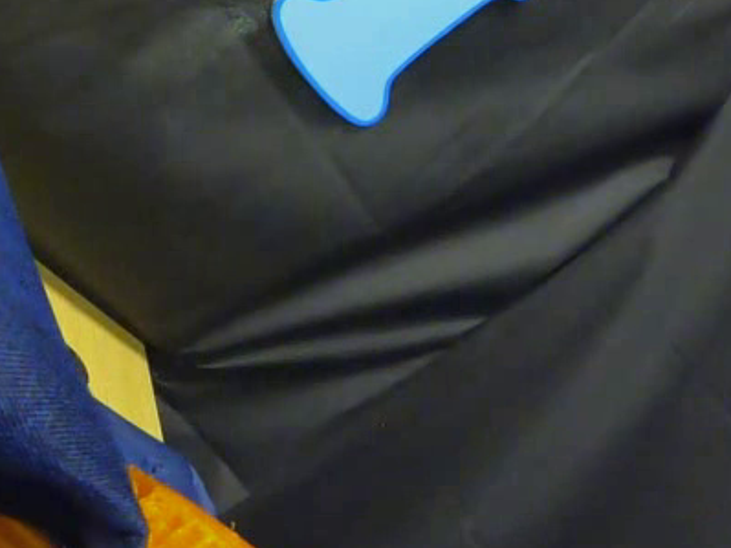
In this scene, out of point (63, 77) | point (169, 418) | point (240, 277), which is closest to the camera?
point (63, 77)

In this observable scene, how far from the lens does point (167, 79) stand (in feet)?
1.310

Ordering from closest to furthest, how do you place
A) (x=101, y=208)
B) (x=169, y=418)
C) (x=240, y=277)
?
(x=101, y=208), (x=240, y=277), (x=169, y=418)

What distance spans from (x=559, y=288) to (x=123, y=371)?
0.505 meters

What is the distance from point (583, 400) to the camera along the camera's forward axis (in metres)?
0.626

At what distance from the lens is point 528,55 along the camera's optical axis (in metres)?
0.514

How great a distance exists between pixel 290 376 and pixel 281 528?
0.219m

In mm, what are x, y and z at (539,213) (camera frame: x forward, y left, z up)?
(648, -204, 69)

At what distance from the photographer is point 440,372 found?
68.9 cm

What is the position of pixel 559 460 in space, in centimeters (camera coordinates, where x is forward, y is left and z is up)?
(60.4, -23.7, -22.8)

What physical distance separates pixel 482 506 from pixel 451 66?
496 millimetres

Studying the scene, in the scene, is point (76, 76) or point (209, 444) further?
point (209, 444)

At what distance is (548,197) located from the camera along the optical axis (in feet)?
2.099

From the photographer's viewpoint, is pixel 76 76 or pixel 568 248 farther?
pixel 568 248

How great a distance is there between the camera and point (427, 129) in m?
0.516

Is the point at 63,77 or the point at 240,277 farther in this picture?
the point at 240,277

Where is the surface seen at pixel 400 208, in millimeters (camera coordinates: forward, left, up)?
(559, -35, 69)

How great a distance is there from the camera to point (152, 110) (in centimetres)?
41.1

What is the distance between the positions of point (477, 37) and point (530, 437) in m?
0.456

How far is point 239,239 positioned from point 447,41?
0.896ft

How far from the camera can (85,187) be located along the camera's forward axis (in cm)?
43.7

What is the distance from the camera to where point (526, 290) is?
27.40 inches

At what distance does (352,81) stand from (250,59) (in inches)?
3.47
